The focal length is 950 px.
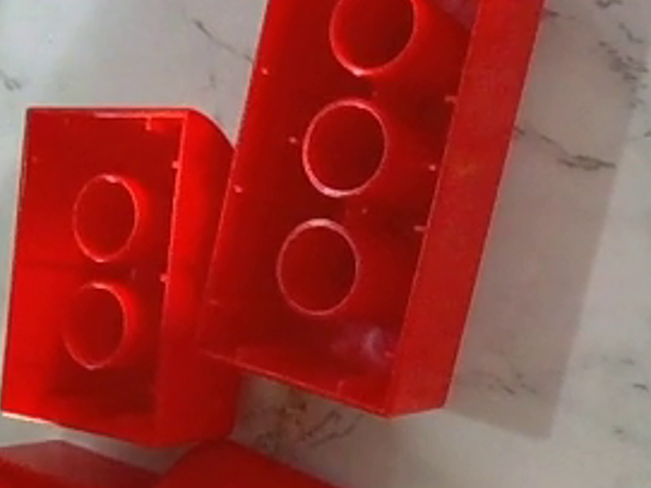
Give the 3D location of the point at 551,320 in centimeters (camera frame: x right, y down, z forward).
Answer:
(3.1, 1.1, 13.0)

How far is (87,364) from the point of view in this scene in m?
0.141

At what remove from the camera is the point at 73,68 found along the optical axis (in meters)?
0.177

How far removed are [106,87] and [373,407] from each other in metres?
0.086

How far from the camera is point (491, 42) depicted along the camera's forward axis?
11.8cm

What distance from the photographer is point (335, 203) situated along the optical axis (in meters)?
0.128

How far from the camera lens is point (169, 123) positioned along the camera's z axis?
0.137 metres

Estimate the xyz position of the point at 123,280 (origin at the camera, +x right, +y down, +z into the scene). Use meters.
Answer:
(-0.030, 0.006, 0.142)

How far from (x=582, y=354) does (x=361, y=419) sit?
0.035 metres

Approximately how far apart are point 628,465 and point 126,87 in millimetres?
106

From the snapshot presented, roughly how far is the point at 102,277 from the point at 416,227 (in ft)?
0.166

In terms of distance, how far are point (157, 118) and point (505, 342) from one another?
0.059 metres

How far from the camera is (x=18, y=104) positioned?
183 millimetres

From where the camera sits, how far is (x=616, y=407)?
12.5 centimetres

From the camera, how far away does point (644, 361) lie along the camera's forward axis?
123mm

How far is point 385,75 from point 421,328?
3.2cm

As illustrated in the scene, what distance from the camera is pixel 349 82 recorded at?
12.9cm

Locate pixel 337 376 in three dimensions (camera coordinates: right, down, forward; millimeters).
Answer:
(2, 17, 121)
